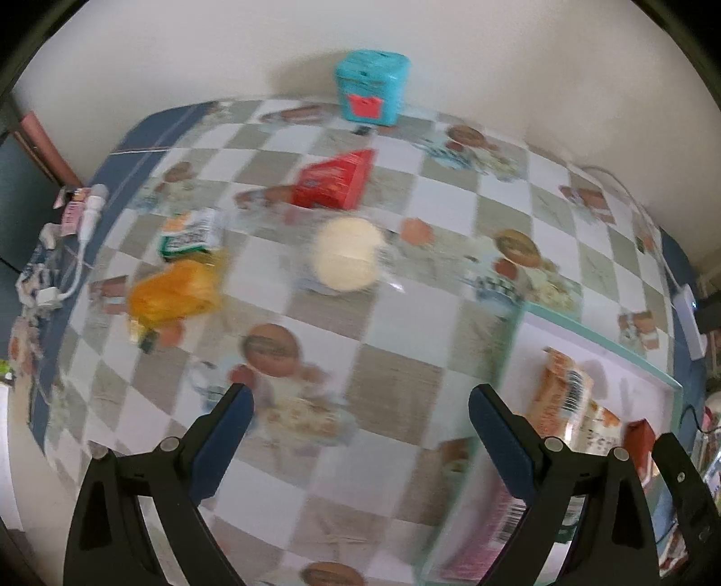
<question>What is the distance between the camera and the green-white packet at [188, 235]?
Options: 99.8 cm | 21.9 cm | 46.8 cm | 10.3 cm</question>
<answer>21.9 cm</answer>
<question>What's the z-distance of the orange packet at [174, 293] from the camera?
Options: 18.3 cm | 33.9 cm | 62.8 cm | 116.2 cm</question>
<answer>18.3 cm</answer>
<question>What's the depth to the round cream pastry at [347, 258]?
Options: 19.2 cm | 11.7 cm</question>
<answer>19.2 cm</answer>
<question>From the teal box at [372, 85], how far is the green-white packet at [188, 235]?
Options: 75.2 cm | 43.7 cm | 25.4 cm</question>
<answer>25.4 cm</answer>
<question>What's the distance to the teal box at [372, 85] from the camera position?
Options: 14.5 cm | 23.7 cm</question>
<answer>23.7 cm</answer>
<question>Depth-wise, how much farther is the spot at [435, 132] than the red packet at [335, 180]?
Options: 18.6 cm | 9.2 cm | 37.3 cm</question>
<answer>9.2 cm</answer>
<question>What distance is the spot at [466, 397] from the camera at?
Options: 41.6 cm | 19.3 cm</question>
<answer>19.3 cm</answer>
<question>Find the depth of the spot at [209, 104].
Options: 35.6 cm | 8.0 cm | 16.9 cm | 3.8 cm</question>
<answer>35.6 cm</answer>
